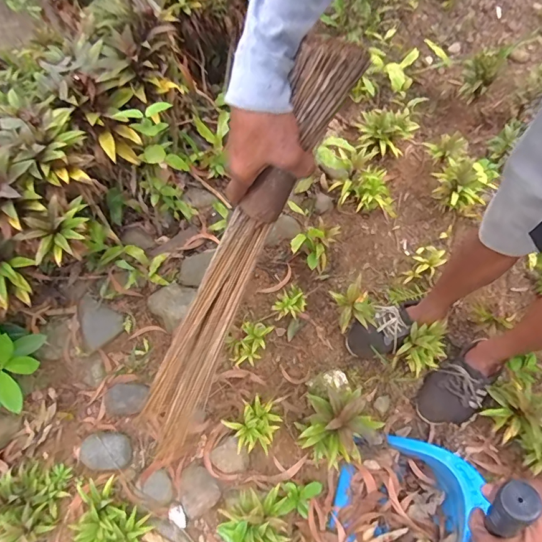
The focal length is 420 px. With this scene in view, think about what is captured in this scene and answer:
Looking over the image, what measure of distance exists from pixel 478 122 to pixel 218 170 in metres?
0.856

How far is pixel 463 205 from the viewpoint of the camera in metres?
1.133

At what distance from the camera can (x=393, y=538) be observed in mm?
788

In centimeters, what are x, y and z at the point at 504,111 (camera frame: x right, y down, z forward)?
(72.6, -49.7, 130.2)

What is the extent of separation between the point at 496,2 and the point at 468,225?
1.253 m

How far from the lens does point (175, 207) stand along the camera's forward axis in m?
1.093

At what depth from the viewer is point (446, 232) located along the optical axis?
113.0 cm

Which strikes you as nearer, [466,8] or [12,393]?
[12,393]

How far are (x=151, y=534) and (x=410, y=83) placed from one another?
157.6 centimetres

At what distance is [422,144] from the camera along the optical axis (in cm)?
139.4

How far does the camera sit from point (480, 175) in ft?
3.457

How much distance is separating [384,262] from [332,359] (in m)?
0.310

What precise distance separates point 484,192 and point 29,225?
1.049m

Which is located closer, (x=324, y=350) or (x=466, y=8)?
(x=324, y=350)

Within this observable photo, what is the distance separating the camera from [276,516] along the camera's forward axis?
783 mm

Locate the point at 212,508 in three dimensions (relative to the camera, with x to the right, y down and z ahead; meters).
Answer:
(-0.123, 0.495, 0.872)

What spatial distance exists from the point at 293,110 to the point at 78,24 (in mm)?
789

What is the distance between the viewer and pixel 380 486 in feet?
2.812

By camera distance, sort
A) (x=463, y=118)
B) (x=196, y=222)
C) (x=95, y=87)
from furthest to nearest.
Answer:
(x=463, y=118)
(x=196, y=222)
(x=95, y=87)

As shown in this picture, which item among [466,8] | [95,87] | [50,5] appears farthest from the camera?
[466,8]

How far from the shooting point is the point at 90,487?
87.6cm

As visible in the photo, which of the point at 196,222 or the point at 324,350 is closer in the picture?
the point at 324,350

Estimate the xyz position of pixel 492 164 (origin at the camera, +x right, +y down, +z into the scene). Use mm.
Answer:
(619, -299, 1171)
